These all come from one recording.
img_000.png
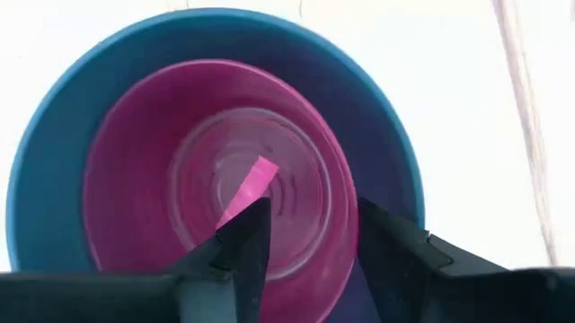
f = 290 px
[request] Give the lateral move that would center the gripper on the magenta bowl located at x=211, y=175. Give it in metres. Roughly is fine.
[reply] left 0.05
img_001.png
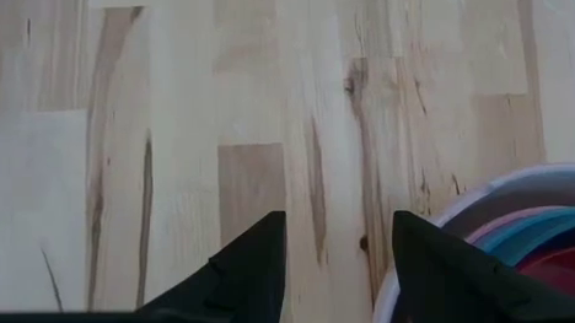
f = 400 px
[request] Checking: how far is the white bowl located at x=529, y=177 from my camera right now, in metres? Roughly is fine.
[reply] 0.18
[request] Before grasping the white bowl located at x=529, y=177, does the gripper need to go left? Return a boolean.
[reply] false
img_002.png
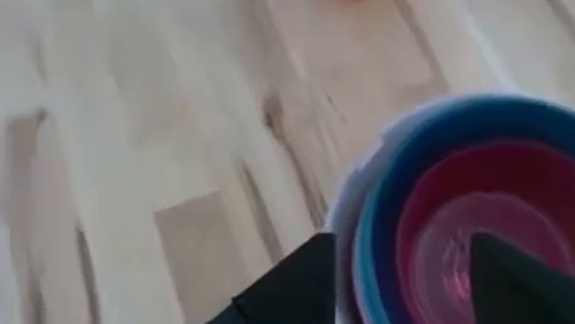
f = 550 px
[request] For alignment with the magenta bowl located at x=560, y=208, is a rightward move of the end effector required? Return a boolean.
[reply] true
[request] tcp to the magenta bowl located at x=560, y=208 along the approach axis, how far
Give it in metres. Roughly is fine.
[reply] 0.17
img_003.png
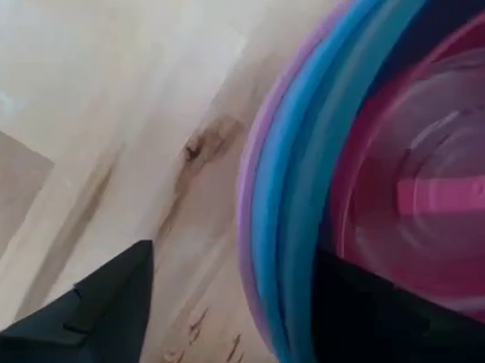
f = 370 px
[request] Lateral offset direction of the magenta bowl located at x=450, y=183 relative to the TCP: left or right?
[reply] right
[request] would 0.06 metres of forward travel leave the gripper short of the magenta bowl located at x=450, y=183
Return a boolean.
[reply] false
